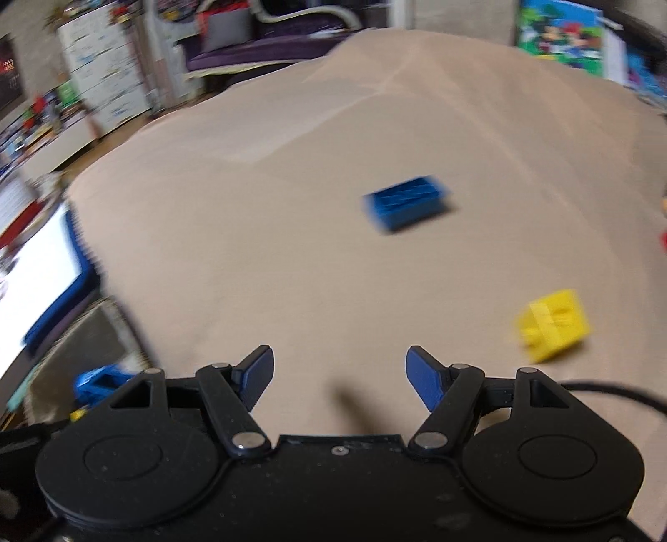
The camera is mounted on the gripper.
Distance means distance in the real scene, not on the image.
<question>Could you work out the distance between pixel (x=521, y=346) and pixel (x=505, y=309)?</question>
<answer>2.9 cm</answer>
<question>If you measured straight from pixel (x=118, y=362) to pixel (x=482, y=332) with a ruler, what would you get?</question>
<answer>45.0 cm</answer>
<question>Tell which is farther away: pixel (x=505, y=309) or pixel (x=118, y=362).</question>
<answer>pixel (x=118, y=362)</answer>
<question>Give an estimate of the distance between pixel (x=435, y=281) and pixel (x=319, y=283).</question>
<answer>8.5 cm</answer>
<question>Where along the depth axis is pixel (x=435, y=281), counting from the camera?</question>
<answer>21.8 cm</answer>
